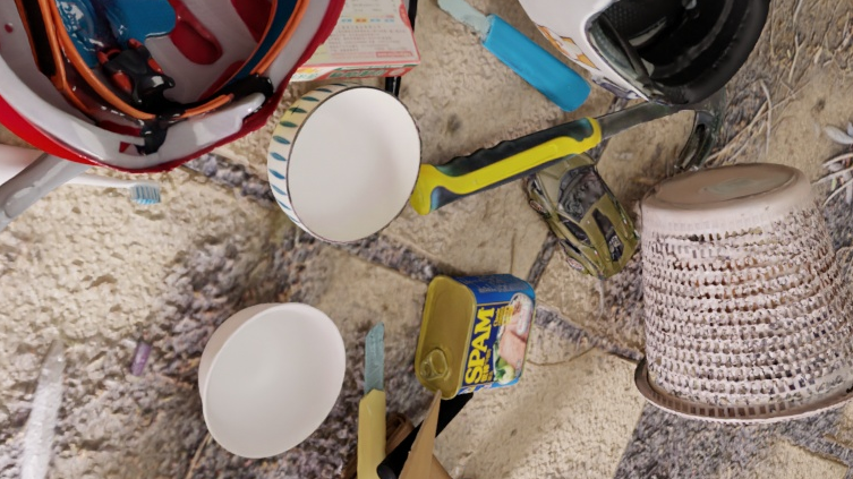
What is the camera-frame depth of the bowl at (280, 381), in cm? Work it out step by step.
Edges: (271, 303), (271, 457)
Real size across the line of sight ≈ 11.4 cm
Size in pixels = 457 − 303 = 154 px
Focal length ≈ 1040 px
Distance from the camera = focal length × real size ÷ size in pixels = 1040 × 11.4 ÷ 154 = 77.0 cm
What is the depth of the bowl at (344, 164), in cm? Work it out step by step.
Edges: (343, 85), (343, 243)
Real size across the line of sight ≈ 11.6 cm
Size in pixels = 243 − 85 = 158 px
Distance from the camera = focal length × real size ÷ size in pixels = 1040 × 11.6 ÷ 158 = 76.4 cm
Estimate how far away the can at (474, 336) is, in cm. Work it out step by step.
Edges: (474, 275), (474, 392)
Real size across the line of sight ≈ 10.1 cm
Size in pixels = 392 − 275 = 117 px
Distance from the camera = focal length × real size ÷ size in pixels = 1040 × 10.1 ÷ 117 = 89.8 cm
